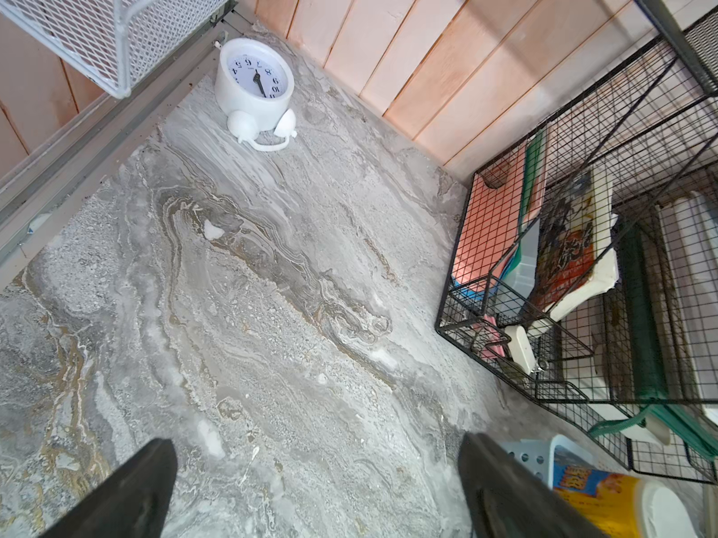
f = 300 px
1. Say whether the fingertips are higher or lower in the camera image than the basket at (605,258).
The fingertips are lower in the camera image.
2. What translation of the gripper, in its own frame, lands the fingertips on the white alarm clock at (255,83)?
Should be 7.2 cm to the left, 11.6 cm up and 34.5 cm forward.
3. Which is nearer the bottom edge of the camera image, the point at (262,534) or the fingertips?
The point at (262,534) is nearer the bottom of the camera image than the fingertips.
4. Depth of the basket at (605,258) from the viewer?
The basket at (605,258) sits about 34.4 cm away.
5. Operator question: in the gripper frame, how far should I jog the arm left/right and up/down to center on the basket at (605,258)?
To center the basket at (605,258) on the tool axis, the gripper moves 32.9 cm to the right and 5.2 cm down.
